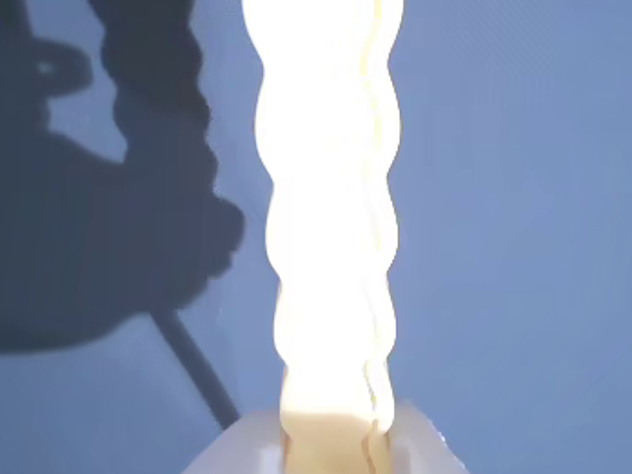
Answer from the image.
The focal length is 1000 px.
Compute the depth of the point at (509, 151) in camera coordinates. [millimetres]

~166 mm.

Please give distance of the point at (217, 200) from the point at (509, 151). [millimetres]

~51 mm.

So how far away from us is the point at (602, 273) in this picture (millimetres)?

~175 mm.

